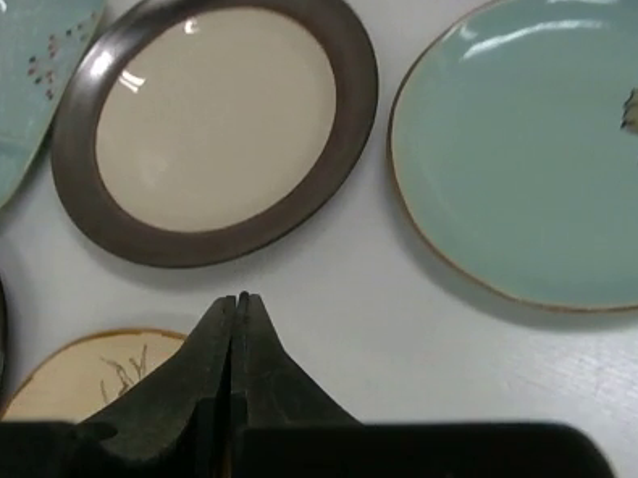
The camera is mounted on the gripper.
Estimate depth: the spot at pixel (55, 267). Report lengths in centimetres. The depth is 41.3 centimeters.
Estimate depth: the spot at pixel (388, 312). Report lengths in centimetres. The depth is 35.4 centimeters.
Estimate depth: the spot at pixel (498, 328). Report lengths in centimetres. The depth is 33.9 centimeters.
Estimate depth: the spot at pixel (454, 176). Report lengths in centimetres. The depth is 36.8 centimeters.
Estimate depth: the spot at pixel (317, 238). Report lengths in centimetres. The depth is 38.0 centimeters.
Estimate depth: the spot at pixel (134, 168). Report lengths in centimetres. The depth is 42.5 centimeters.
